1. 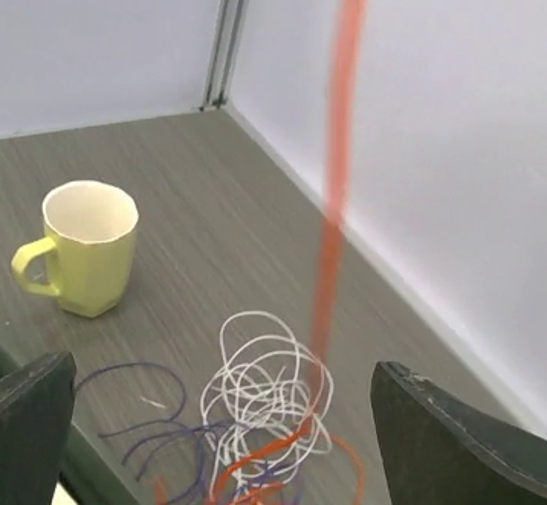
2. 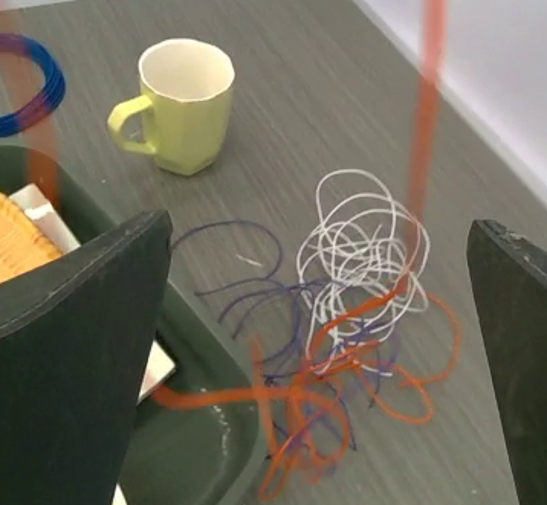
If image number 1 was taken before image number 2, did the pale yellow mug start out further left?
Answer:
Yes.
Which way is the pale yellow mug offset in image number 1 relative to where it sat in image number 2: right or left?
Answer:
Left.
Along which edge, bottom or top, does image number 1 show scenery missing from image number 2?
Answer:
Top.
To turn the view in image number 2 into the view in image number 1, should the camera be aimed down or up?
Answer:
Up.
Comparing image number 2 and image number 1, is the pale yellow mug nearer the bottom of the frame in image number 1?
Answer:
Yes.
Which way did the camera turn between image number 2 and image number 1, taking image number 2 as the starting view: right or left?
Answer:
Right.
